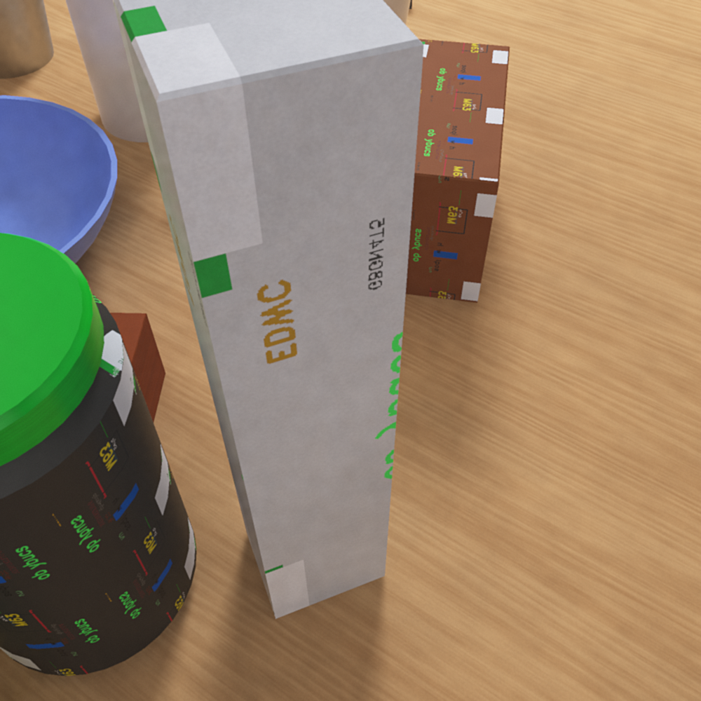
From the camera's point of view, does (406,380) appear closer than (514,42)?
Yes

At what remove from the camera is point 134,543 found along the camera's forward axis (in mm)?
225

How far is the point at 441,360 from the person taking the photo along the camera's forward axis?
35.9 centimetres

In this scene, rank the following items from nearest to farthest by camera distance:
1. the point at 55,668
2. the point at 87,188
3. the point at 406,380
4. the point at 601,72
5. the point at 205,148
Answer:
the point at 205,148 → the point at 55,668 → the point at 406,380 → the point at 87,188 → the point at 601,72

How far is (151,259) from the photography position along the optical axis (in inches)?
15.94

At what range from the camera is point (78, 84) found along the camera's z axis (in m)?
0.518

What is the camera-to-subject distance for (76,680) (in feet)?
0.872

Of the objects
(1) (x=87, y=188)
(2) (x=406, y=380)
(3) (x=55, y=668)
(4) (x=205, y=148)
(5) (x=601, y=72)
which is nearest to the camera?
(4) (x=205, y=148)

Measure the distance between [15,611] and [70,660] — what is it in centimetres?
4.5

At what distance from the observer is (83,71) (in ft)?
1.733

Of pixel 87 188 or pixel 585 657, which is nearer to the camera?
pixel 585 657

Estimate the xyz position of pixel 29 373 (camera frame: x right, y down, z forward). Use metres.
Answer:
(-0.074, 0.005, 0.171)

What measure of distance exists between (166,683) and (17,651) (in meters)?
0.052

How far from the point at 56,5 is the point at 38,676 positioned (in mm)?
524

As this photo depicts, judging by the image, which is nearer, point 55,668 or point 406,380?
point 55,668

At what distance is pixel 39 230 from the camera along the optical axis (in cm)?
41.4

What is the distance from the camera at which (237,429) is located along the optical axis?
18.1cm

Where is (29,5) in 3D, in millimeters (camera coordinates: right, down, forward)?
(-215, -231, 498)

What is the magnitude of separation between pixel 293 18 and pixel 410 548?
0.220 metres

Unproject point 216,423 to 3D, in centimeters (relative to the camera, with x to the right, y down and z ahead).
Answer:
(-6.0, 3.3, 33.6)

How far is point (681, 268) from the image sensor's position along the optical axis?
398mm

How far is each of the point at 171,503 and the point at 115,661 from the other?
0.208 ft

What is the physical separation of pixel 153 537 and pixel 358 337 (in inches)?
4.30
